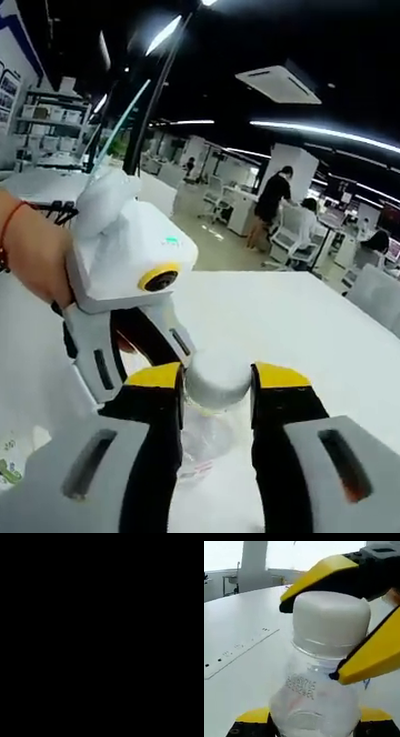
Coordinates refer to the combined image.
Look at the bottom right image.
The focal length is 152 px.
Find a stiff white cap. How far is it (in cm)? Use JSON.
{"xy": [331, 622], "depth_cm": 5.1}
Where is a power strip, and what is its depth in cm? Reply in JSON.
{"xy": [234, 652], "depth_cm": 32.8}
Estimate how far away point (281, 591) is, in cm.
119.7
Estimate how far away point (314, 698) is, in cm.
7.0
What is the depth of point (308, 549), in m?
2.272
